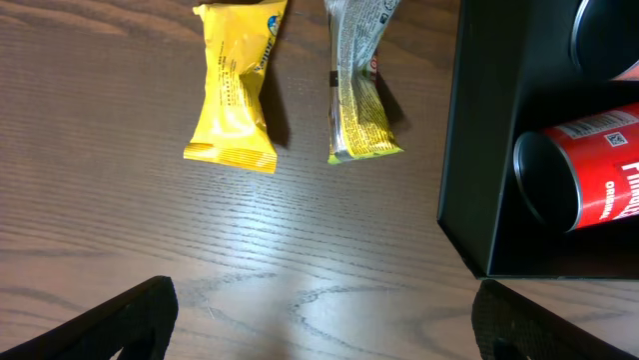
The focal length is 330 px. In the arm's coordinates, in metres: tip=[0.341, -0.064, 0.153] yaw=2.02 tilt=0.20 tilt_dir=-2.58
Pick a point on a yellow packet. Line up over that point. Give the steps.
Yellow packet: pixel (230, 143)
Spot straight below the gripper: (326, 169)
Offset right in the image ≈ -0.064 m
Offset up in the image ≈ 0.024 m
Image right, in the arm's axes = (cos(yaw), sin(yaw)) = (cos(2.02), sin(2.02)) = (-0.434, 0.901)
Image up, in the arm's axes = (-sin(yaw), cos(yaw)) = (-0.901, -0.434)
Move = offset right × image right + offset up × image up = -0.064 × (-0.434, 0.901) + 0.024 × (-0.901, -0.434) = (0.006, -0.068) m
Goal = tip + move = (0.341, -0.064) + (0.006, -0.068) = (0.347, -0.132) m
Length of the move = √(0.006² + (-0.068)²) = 0.068 m
Lined up to begin with (within 0.02 m)? 0.068 ≥ 0.02, so no
